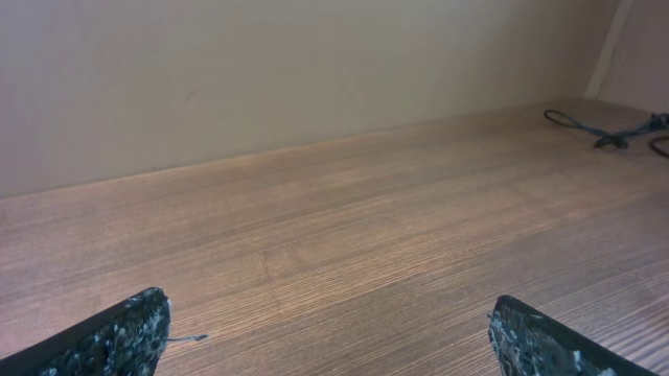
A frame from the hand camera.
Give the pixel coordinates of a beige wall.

(262, 74)

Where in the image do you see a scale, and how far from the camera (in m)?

I can't answer that: there isn't a scale in the photo.

